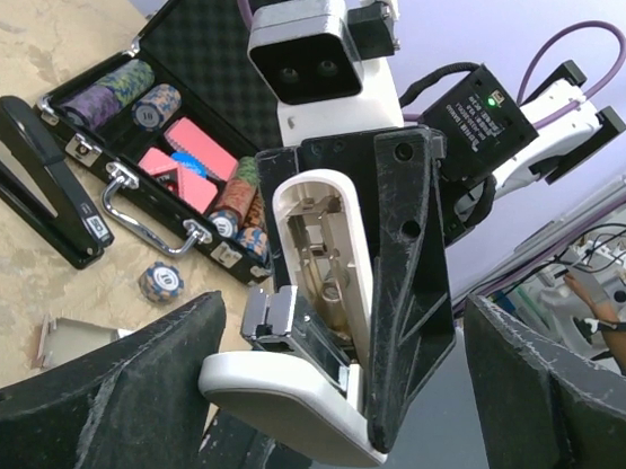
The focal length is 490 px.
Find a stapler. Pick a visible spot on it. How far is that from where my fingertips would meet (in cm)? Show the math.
Where the fingertips would meet: pixel (343, 302), depth ≈ 14.8 cm
Stapler: pixel (11, 153), depth ≈ 42.1 cm
Ahead = object depth − fingertip depth = 42.1 − 14.8 = 27.3 cm
Right of the fingertips ≈ -30.7 cm
Down from the fingertips ≈ -8.5 cm
Total distance = √(ahead² + right² + down²) = √(27.3² + (-30.7)² + (-8.5)²) = 42.0 cm
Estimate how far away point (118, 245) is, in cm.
48.1
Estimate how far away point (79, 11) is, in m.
0.662
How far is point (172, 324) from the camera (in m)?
0.111
